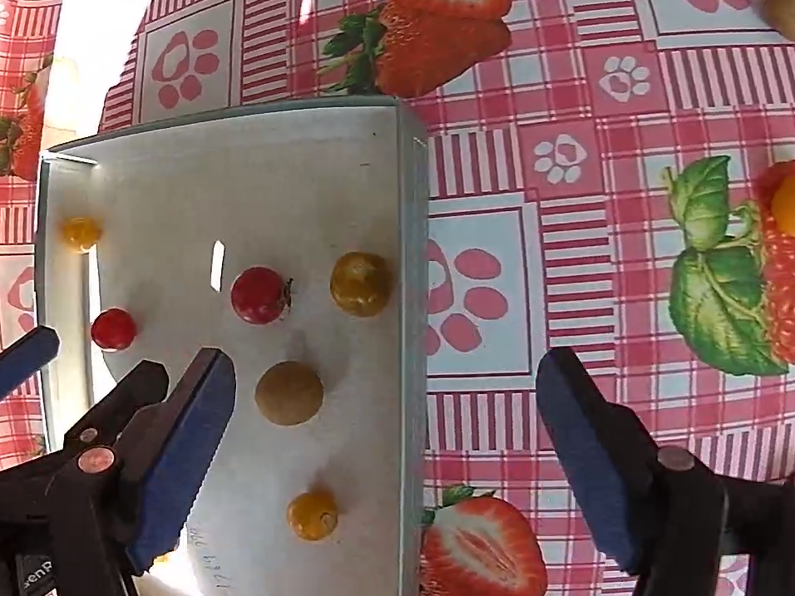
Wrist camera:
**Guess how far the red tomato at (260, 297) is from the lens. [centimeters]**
19.3cm

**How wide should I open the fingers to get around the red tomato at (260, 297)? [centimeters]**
2.3cm

